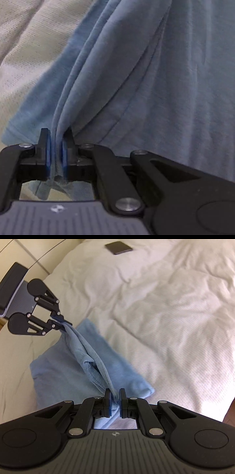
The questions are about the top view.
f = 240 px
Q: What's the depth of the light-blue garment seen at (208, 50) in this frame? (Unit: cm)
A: 19.0 centimetres
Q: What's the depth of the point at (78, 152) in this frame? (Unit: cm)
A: 11.3 centimetres
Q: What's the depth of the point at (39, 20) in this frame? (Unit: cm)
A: 17.6 centimetres
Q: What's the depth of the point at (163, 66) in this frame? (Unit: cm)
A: 18.2 centimetres
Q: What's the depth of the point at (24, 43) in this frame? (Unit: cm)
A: 17.4 centimetres
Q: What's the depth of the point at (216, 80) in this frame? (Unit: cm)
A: 19.0 centimetres
